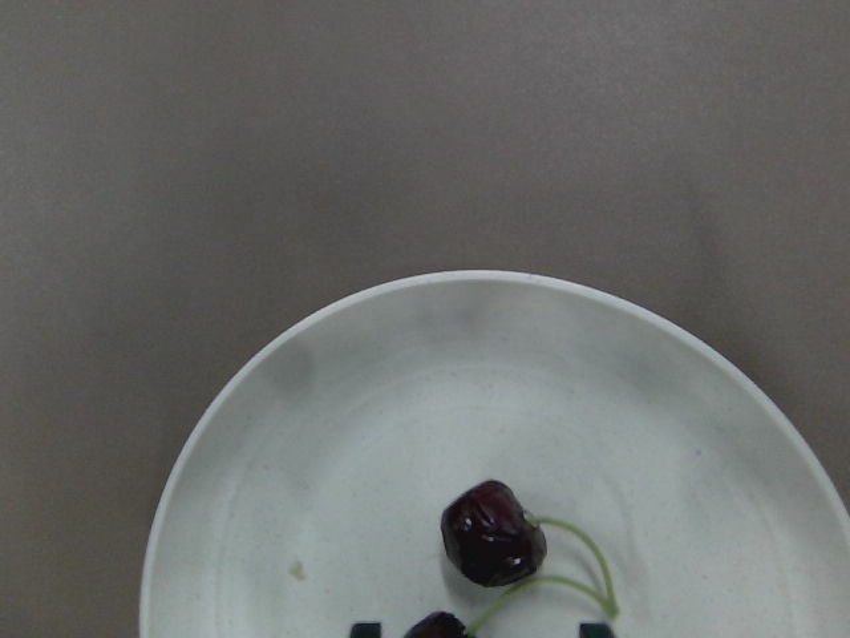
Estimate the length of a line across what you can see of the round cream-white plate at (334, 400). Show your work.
True size ≈ 17.8 cm
Edges: (179, 454), (813, 454)
Apparent size = 813 - 179 = 634 px
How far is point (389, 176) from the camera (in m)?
0.21
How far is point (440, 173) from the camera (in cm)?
21.1
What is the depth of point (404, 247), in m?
0.21
